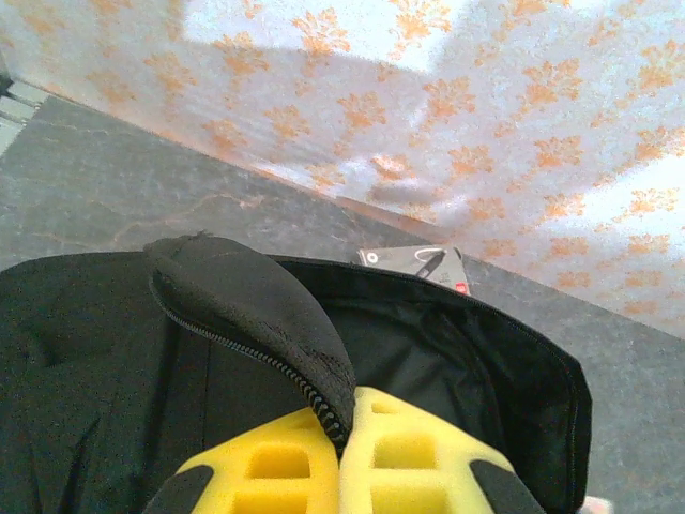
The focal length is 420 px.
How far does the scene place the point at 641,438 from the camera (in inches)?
24.80

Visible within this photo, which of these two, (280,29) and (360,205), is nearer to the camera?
(280,29)

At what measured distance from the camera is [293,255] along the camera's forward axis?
546 millimetres

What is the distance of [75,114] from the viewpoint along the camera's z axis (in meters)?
0.518

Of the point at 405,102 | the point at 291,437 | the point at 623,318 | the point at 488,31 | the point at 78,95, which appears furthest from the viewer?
the point at 623,318

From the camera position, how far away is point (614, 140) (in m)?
0.438

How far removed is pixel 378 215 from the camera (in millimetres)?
617

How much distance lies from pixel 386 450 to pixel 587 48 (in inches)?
16.58

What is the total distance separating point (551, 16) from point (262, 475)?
1.357ft

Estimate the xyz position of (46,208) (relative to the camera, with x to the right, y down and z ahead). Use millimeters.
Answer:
(-321, -55, 460)

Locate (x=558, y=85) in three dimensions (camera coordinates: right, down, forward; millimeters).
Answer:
(211, -165, 398)

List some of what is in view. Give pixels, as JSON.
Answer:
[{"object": "bag", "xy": [246, 310]}]

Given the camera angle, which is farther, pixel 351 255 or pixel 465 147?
pixel 351 255

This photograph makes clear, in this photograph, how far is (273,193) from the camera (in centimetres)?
57.4

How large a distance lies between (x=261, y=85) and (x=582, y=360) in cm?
61.3

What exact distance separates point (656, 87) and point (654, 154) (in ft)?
0.291

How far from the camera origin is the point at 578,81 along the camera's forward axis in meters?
0.392

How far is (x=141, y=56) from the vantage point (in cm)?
46.3
